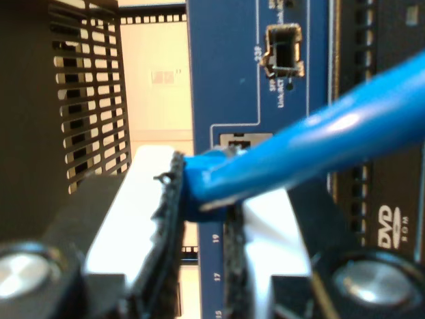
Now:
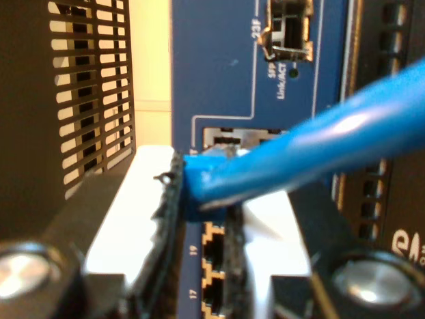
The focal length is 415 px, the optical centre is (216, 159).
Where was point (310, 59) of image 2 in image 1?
[302, 75]
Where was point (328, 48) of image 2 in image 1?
[316, 65]
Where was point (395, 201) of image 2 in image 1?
[377, 182]
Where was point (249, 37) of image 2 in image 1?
[252, 60]
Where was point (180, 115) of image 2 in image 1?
[200, 125]
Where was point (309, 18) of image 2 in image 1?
[299, 43]
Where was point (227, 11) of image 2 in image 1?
[234, 41]
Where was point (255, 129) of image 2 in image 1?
[262, 133]
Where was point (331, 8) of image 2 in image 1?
[316, 35]
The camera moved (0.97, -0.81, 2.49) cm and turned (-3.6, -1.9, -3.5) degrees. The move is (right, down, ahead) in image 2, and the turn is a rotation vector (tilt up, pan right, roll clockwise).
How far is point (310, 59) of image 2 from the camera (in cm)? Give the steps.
In image 1: (302, 75)
Lens distortion: small
With the camera's turn undone = (302, 75) rotated by (3.6, 1.9, 3.5) degrees = (324, 53)
Disparity in x = 324 - 310 = 14 px
Pixels from centre = 324 - 216 = 108 px
Depth = (focal length * move right - pixels from centre * move ahead) / disparity = (415 * 0.97 - 108 * 2.49) / 14 = (402.55 - 268.92) / 14 = 133.63 / 14 = 9.5 cm
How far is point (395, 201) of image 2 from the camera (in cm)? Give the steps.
In image 1: (377, 182)
Lens distortion: small
With the camera's turn undone = (377, 182) rotated by (3.6, 1.9, 3.5) degrees = (392, 166)
Disparity in y = 166 - 201 = -35 px
Pixels from centre = 166 - 159 = 7 px
Depth = (focal length * move down - pixels from centre * move ahead) / disparity = (415 * (-0.81) - 7 * 2.49) / (-35) = (-336.15 - 17.43) / (-35) = -353.58 / (-35) = 10.1 cm
